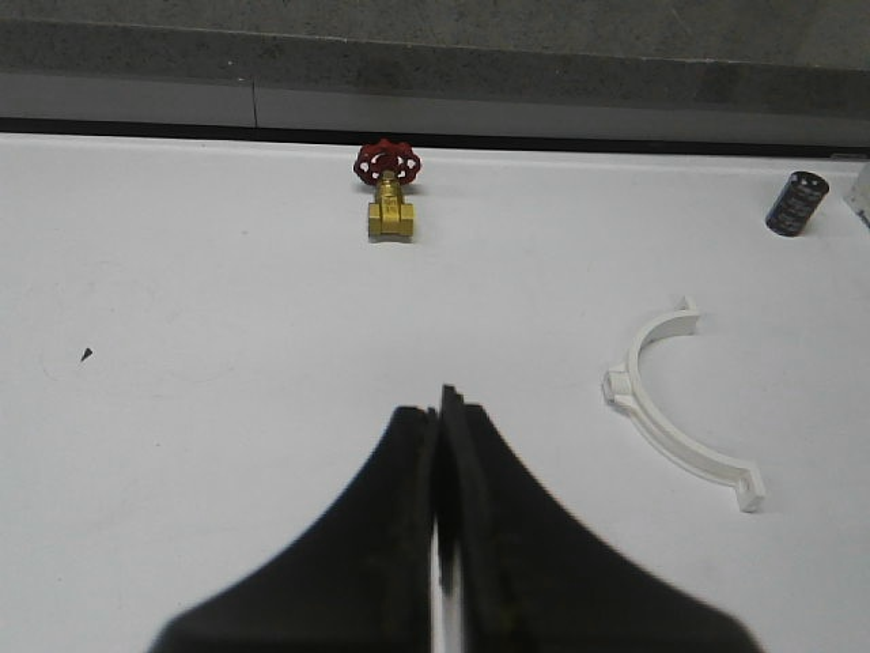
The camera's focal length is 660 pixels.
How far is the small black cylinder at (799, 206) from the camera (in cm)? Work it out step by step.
Physical size ~ 2.9 cm
Edge pixels: (780, 193), (812, 214)
Apparent size = sqrt((812 - 780)**2 + (214 - 193)**2) = 38 px
Distance from the camera = focal length * physical size / apparent size = 660 * 2.9 / 38 = 50.4 cm
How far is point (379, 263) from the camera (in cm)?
48.3
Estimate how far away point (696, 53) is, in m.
0.540
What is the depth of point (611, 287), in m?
0.487
